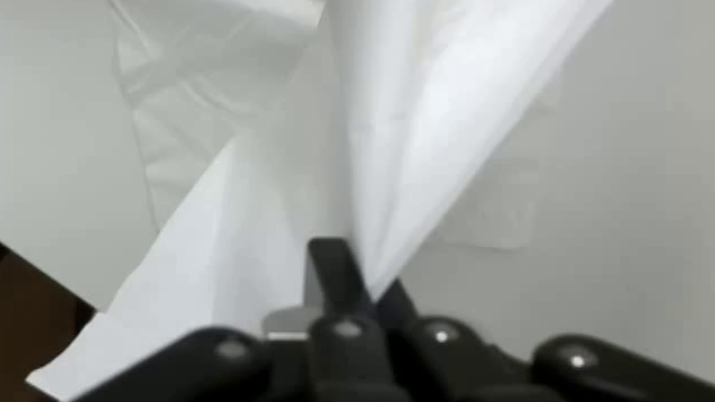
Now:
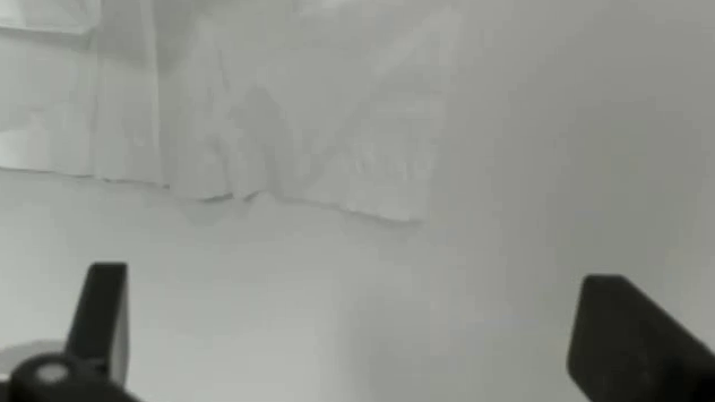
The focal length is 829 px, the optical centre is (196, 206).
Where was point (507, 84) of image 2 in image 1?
[586, 157]
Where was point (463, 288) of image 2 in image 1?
[555, 285]
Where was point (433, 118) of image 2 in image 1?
[534, 182]
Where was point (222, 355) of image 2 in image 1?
hidden
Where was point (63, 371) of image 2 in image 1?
on the gripper
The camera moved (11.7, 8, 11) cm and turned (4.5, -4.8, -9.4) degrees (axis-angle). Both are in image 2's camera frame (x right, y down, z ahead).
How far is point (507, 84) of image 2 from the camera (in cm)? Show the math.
In image 1: (586, 157)
Lens distortion: small
Corrected for the turn = (586, 157) rotated by (-4.5, 4.8, 9.4) degrees = (672, 294)
Disparity in y = 294 - 84 = 210 px
Pixels from centre = 294 - 206 = 88 px
Depth = (focal length * move down - pixels from centre * move ahead) / disparity = (829 * 8 - 88 * 11) / 210 = (6632 - 968) / 210 = 5664 / 210 = 27.0 cm
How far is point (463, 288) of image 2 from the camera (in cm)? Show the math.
In image 1: (555, 285)
Lens distortion: small
Corrected for the turn = (555, 285) rotated by (-4.5, 4.8, 9.4) degrees = (622, 423)
Disparity in x = 622 - 463 = 159 px
Pixels from centre = 622 - 196 = 426 px
Depth = (focal length * move right - pixels from centre * move ahead) / disparity = (829 * 11.7 - 426 * 11) / 159 = (9699.3 - 4686) / 159 = 5013.3 / 159 = 31.5 cm
